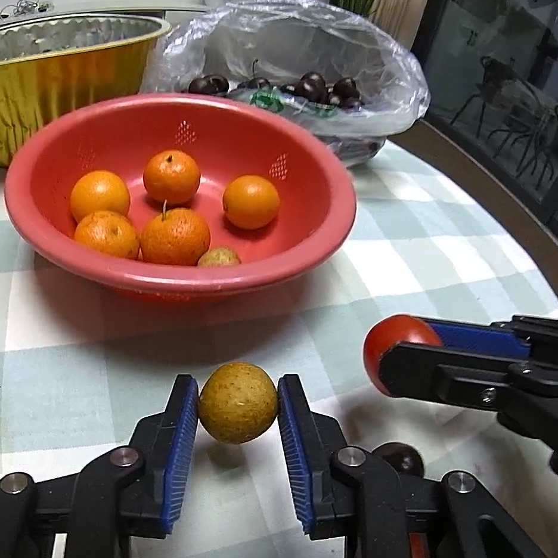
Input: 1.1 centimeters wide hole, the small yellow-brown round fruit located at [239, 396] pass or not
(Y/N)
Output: N
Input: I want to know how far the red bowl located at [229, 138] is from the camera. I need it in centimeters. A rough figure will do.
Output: About 26 centimeters.
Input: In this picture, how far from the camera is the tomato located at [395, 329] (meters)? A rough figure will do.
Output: About 0.13 meters.
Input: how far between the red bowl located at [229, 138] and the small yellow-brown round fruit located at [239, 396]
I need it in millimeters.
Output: ~213 millimeters
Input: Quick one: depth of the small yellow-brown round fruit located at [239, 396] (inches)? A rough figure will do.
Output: The depth is 4 inches.
